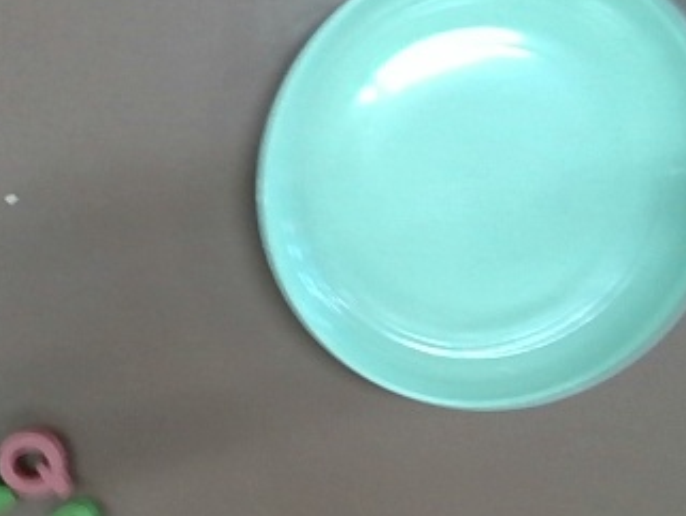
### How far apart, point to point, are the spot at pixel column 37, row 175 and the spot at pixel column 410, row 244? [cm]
Around 17.4 cm

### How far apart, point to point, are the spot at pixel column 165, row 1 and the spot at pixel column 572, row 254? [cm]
Around 21.6 cm

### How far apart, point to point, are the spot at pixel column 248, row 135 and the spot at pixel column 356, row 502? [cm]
Around 18.9 cm

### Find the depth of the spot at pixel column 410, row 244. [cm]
Around 38.7 cm

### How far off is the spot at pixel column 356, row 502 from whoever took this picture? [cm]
Around 41.4 cm

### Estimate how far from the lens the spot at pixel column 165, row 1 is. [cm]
Around 35.8 cm

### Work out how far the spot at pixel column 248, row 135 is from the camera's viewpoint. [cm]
Around 37.3 cm

